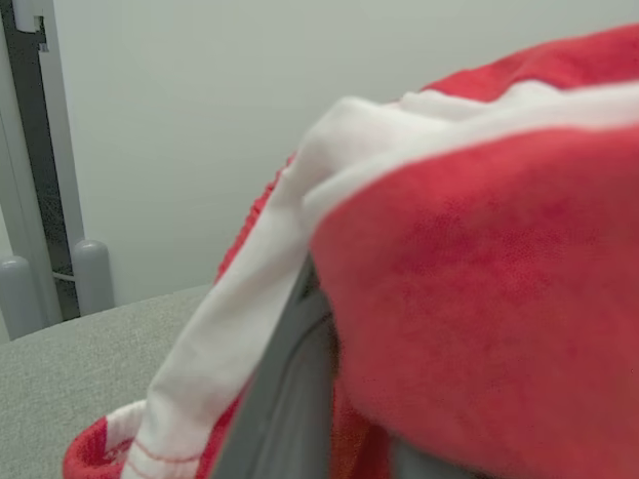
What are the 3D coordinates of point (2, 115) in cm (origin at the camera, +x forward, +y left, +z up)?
(50.3, 30.9, 12.2)

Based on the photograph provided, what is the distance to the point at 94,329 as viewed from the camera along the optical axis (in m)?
0.384

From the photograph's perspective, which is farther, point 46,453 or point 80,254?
point 80,254

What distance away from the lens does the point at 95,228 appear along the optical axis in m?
0.622

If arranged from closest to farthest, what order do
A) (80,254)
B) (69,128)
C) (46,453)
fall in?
(46,453) < (69,128) < (80,254)

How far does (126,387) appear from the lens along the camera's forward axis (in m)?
0.327

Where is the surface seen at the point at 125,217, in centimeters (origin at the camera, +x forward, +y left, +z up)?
(63.0, 23.5, 2.8)

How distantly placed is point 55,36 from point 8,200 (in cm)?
18.5

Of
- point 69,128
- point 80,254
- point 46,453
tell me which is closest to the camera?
point 46,453

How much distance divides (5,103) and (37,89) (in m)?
0.031

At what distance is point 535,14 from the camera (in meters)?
0.698

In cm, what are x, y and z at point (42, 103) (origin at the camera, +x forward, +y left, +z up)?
(51.1, 27.6, 13.7)

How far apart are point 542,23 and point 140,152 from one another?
0.604 meters

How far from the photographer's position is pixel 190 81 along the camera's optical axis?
0.558m

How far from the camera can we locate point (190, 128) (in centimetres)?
59.4

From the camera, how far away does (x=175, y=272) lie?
714 mm

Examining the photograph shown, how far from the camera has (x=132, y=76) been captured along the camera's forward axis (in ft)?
1.743

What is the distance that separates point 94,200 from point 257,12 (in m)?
0.286

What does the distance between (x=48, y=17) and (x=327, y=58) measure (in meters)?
0.297

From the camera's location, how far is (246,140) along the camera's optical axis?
0.635 m

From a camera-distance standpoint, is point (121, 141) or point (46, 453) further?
point (121, 141)

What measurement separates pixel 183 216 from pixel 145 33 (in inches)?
9.40
